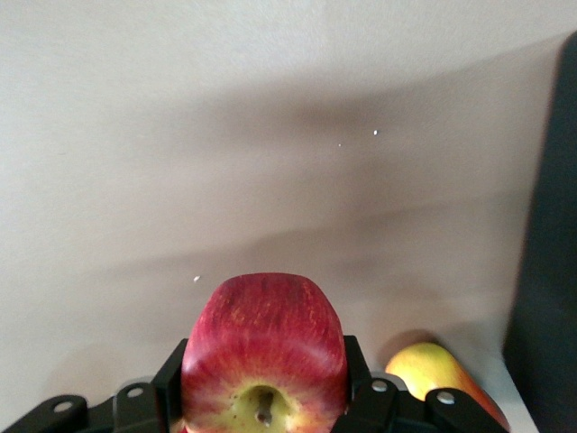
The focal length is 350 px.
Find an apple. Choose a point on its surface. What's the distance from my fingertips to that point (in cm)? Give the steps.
Where the fingertips would meet: at (269, 352), depth ≈ 16.4 cm
Apple: at (265, 358), depth ≈ 11.4 cm
Ahead = object depth − fingertip depth = 11.4 − 16.4 = -5.0 cm
Right of the fingertips ≈ 0.2 cm
Down from the fingertips ≈ -1.7 cm
Total distance = √(ahead² + right² + down²) = √((-5.0)² + 0.2² + (-1.7)²) = 5.3 cm
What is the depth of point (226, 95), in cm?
18.0
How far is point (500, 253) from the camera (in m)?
0.216
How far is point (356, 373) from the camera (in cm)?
12.3
